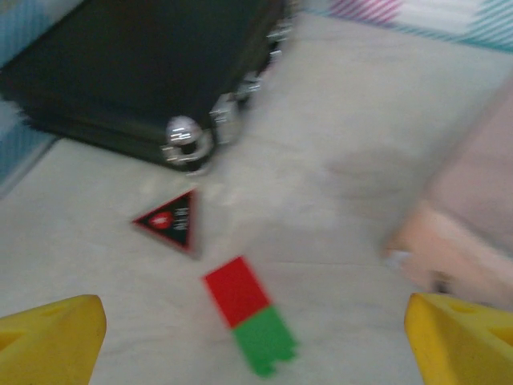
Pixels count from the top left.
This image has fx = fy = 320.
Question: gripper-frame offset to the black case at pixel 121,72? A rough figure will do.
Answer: left: 0.11 m; up: 0.05 m; forward: 0.21 m

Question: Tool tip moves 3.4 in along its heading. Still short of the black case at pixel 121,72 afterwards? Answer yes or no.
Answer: yes

